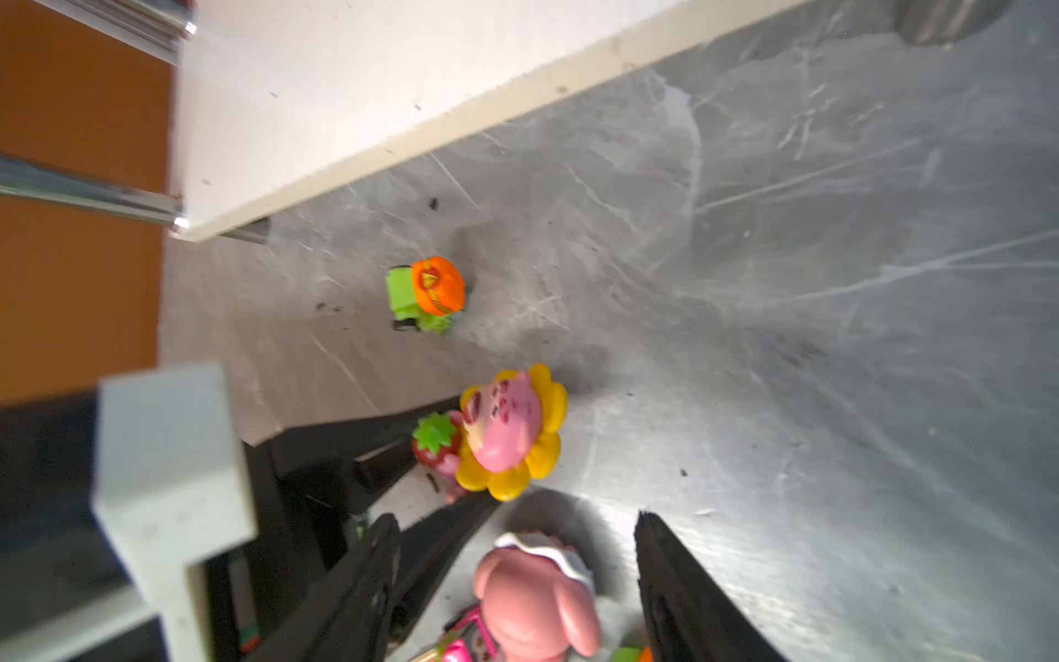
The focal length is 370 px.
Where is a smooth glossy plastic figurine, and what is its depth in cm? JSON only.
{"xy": [535, 589], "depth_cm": 15.3}
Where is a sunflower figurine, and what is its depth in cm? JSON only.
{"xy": [513, 410], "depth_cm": 14.3}
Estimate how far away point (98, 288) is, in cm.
53.7
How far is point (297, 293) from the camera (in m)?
0.33
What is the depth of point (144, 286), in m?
0.58
